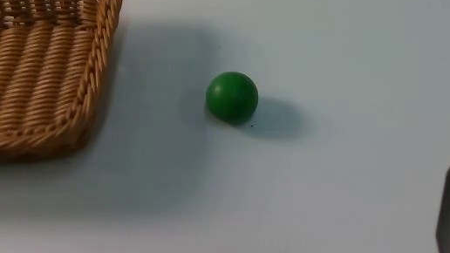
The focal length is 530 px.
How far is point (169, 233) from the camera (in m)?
0.39
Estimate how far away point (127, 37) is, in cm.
52.3
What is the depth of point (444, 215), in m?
0.12
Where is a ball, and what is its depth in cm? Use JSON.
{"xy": [232, 97], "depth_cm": 43.1}
